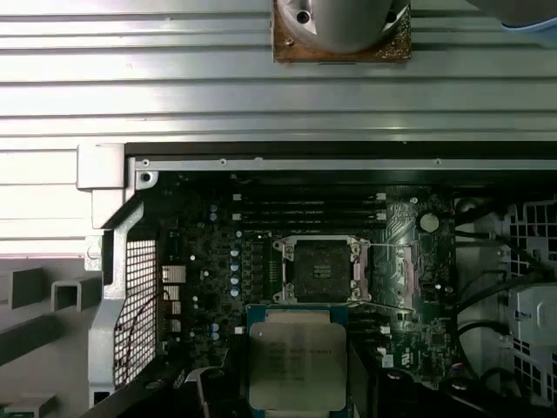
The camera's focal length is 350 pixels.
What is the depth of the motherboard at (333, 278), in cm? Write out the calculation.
Actual span ≈ 30.3 cm
Edges: (162, 265), (454, 288)
Span in pixels = √((454 − 162)² + (288 − 265)²) = 293 px
Depth = focal length × actual span ÷ span in pixels = 350 × 30.3 ÷ 293 = 36.2 cm
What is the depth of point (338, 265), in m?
0.362
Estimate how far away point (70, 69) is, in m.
0.401
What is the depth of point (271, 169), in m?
0.221
